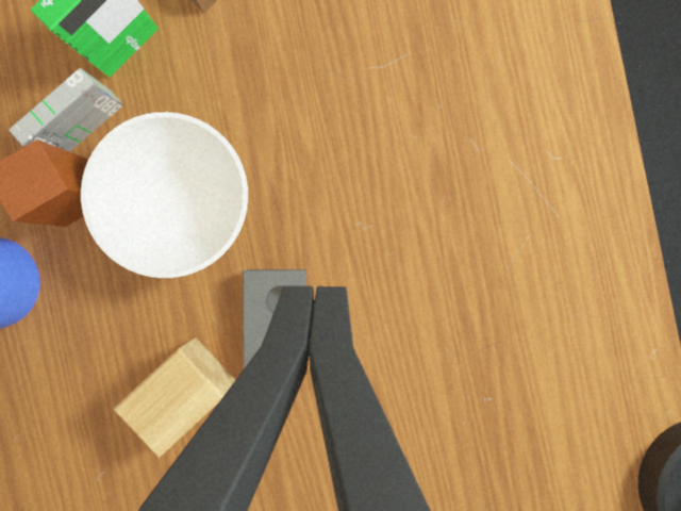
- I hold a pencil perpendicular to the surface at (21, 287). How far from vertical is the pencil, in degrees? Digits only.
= 87
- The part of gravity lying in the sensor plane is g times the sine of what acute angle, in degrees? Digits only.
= 1
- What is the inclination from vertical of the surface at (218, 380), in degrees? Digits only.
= 0
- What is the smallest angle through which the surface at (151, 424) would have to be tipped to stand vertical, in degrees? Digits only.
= 90
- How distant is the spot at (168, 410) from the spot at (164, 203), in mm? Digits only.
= 130
